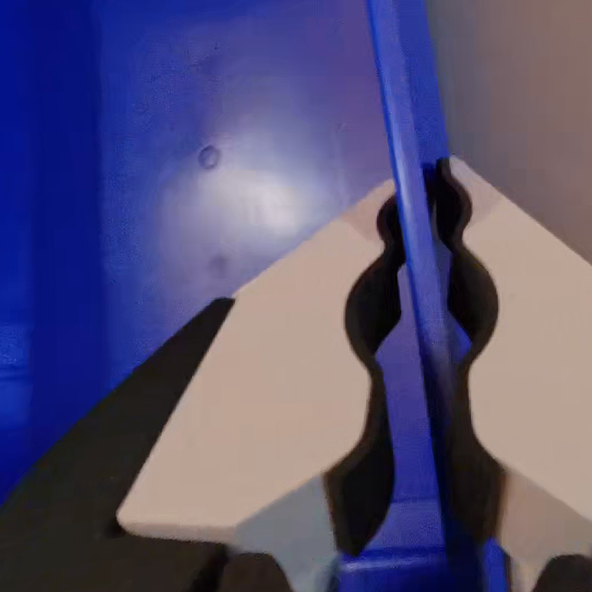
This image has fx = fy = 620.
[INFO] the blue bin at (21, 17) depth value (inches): 11.9
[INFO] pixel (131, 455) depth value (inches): 3.1
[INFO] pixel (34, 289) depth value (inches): 11.2
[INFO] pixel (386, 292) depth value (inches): 4.2
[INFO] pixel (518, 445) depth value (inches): 2.8
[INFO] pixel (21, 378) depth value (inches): 10.9
